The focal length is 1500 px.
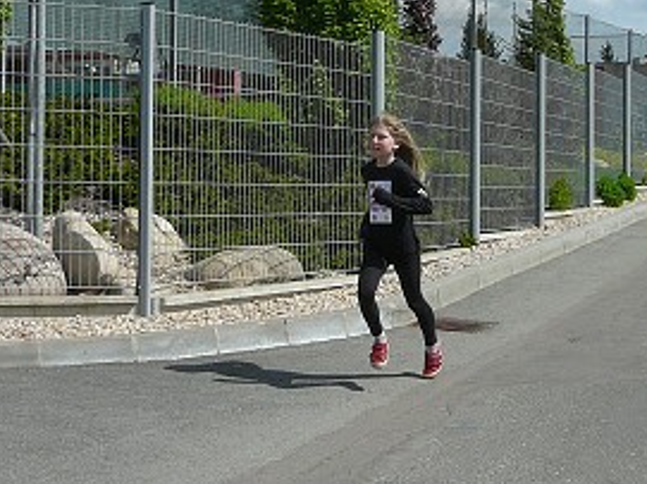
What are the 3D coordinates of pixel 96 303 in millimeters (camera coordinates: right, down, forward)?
(-1734, 476, 11772)

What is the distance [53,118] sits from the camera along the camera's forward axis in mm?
12088

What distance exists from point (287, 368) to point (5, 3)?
3.83 m

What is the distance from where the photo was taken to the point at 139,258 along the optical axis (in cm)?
1188

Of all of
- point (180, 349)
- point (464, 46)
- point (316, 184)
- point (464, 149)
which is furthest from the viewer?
point (464, 46)

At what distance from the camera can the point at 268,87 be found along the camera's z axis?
1277cm

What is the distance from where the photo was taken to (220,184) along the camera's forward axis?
1250cm

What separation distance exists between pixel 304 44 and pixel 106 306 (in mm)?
3018

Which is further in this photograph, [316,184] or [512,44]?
[512,44]

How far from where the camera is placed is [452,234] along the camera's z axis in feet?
55.1

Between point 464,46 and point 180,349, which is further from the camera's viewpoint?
point 464,46

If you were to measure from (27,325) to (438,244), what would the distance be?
6.06 m

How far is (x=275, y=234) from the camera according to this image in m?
13.1

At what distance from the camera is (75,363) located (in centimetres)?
1053

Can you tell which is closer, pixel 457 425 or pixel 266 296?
pixel 457 425

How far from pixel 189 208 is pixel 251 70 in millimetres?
1321

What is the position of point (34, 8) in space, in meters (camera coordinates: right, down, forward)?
(-2.29, -1.87, 12.23)

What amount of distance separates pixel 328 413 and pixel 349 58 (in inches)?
229

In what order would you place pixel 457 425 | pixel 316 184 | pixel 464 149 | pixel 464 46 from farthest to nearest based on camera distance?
pixel 464 46 > pixel 464 149 > pixel 316 184 > pixel 457 425

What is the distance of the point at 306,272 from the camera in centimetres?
1342

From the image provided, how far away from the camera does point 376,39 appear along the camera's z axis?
14231mm

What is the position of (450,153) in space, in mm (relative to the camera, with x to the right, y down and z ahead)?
(1411, -988, 16680)

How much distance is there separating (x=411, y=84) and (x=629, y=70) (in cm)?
1247
